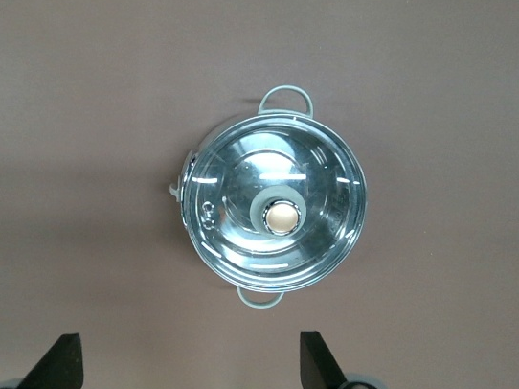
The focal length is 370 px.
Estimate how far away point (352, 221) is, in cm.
51.3
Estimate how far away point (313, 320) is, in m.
0.666
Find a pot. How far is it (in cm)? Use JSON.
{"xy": [269, 193], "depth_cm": 45.5}
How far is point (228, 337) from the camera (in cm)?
67.3
